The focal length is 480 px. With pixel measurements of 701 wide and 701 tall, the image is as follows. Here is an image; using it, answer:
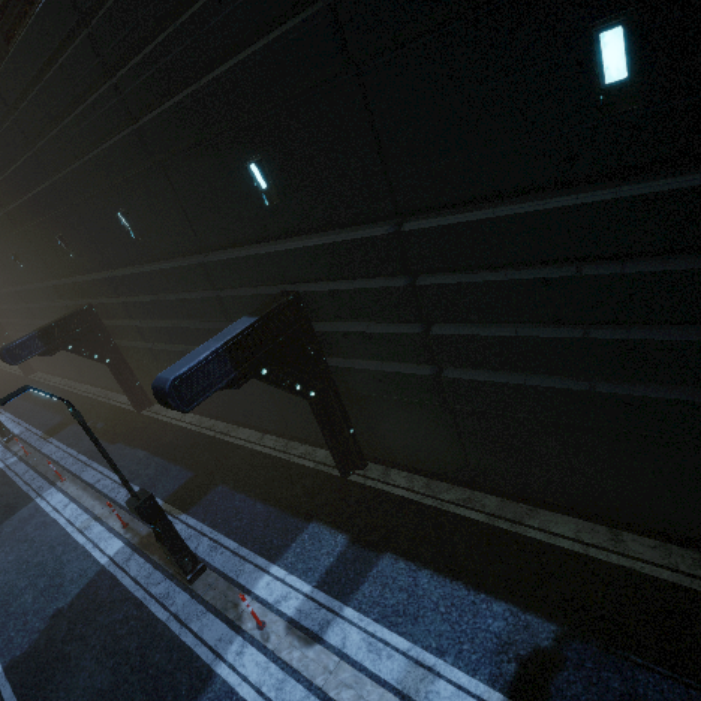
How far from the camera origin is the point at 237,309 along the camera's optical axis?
39.8ft

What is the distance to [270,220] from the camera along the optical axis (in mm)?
9951

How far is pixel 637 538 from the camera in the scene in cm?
832

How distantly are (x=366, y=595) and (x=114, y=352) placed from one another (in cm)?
1484

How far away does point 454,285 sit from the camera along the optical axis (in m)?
7.84

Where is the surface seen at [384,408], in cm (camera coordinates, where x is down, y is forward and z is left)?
(135, 1101, -75)

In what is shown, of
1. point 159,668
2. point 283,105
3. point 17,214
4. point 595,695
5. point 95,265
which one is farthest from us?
point 17,214

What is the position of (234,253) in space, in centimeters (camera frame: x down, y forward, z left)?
(-219, 1104, 269)

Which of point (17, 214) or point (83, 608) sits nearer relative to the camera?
point (83, 608)

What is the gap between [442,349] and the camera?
28.6ft

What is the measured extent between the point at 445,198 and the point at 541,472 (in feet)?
17.6

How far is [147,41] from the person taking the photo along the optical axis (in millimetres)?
9275

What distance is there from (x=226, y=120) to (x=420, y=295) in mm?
4785

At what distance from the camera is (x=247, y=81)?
321 inches

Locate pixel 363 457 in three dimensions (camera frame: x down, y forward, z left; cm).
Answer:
(274, 1205, -30)

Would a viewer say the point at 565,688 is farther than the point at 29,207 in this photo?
No

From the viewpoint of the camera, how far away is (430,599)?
8.42 meters

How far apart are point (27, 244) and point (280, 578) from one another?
18241 mm

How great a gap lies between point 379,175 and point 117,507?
1251 cm

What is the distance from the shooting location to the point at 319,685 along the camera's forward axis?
25.0ft

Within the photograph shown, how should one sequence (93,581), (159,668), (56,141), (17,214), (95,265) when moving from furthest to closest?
(17,214) > (95,265) > (56,141) > (93,581) > (159,668)

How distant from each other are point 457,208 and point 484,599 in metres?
6.49

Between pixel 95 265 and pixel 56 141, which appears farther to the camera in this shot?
pixel 95 265
